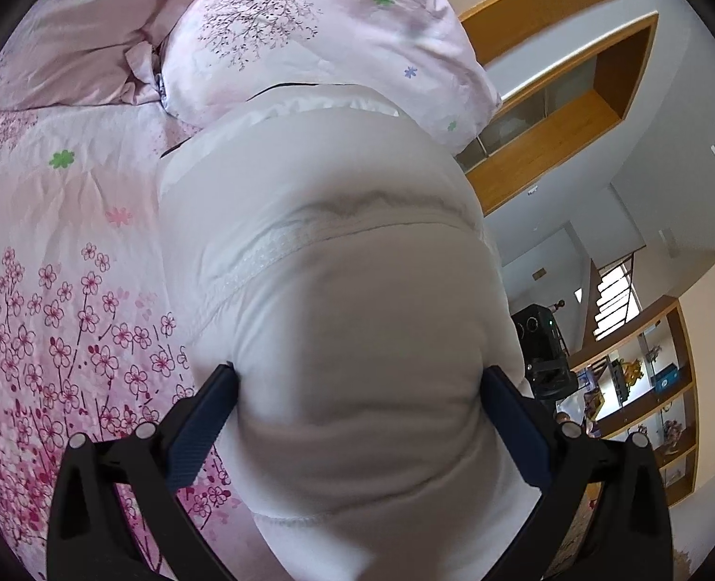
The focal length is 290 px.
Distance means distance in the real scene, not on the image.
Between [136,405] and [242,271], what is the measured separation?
0.317ft

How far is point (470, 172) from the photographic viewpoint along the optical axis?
61.25 inches

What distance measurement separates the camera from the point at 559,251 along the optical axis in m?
3.62

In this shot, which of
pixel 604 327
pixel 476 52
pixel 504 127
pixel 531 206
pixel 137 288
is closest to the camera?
pixel 137 288

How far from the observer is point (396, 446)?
8.4cm

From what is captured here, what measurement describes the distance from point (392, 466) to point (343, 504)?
2.1 centimetres

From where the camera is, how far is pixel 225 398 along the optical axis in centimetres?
8.9

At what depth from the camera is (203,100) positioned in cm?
21.1

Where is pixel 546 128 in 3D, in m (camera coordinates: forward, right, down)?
(1.226, 1.110, -0.955)

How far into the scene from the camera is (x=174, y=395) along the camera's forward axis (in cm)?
12.5

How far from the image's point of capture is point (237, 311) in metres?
0.10

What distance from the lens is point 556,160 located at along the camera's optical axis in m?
1.24

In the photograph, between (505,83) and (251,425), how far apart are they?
85.4 cm

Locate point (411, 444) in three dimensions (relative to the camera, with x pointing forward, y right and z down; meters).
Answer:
(0.085, 0.018, 0.051)

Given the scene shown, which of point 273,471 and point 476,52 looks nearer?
point 273,471

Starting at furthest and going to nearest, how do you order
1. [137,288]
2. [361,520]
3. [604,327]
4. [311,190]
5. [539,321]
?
[604,327]
[539,321]
[137,288]
[311,190]
[361,520]

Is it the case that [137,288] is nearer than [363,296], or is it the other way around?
[363,296]

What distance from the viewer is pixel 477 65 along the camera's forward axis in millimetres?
305

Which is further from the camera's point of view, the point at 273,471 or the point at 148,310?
the point at 148,310

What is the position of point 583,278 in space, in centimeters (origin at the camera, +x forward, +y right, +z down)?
(340.9, 345.0, -18.0)

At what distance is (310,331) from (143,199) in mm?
177

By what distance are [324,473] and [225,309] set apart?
68 mm
